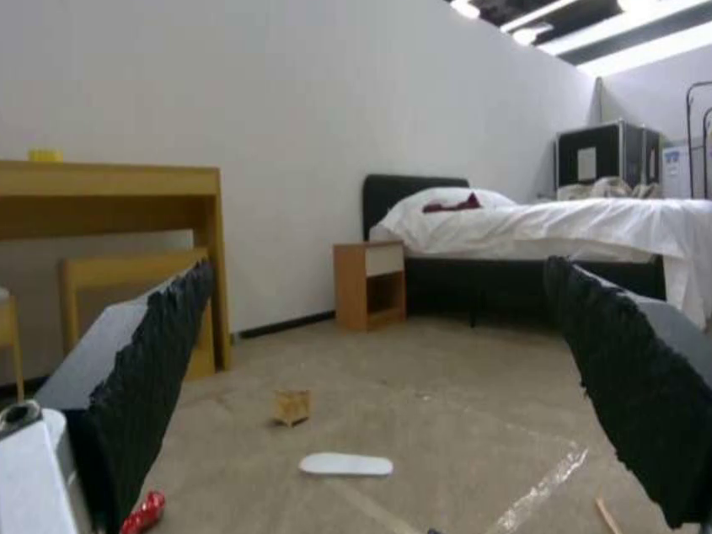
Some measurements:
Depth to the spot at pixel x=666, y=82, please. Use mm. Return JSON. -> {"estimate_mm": 5439}
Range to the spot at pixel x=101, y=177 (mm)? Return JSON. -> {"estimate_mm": 1735}
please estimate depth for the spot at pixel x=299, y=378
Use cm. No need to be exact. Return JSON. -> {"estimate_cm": 187}
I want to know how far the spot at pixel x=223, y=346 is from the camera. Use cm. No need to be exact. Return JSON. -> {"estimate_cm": 206}
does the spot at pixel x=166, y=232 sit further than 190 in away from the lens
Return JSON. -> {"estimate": false}
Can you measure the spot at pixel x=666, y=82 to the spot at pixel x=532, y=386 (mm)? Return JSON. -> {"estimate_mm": 5525}
